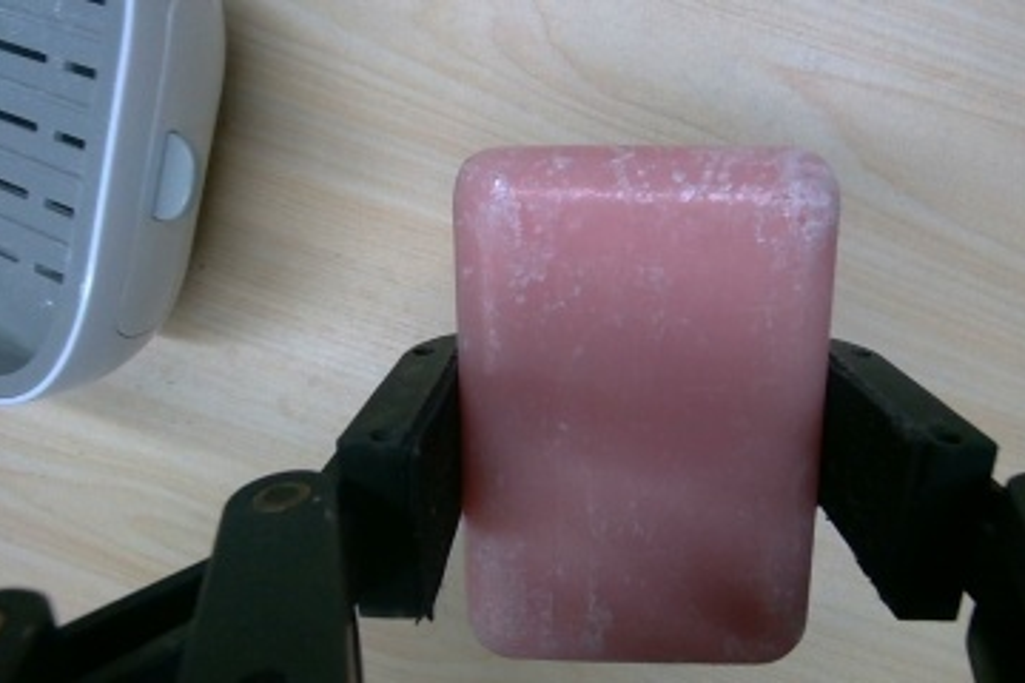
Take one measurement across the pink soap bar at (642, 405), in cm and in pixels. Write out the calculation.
Actual span ≈ 4.7 cm
Opposite edges: (462, 405), (821, 405)
Apparent span = 821 − 462 = 359 px
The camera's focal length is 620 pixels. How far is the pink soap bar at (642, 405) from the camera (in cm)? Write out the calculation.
Distance from the camera = focal length × actual span / apparent span = 620 × 4.7 / 359 = 8.1 cm
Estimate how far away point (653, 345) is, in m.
0.08
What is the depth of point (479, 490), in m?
0.08
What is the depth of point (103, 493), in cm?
20.3
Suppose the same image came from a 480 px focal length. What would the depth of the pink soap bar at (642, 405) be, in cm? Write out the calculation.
Distance from the camera = focal length × actual span / apparent span = 480 × 4.7 / 359 = 6.3 cm
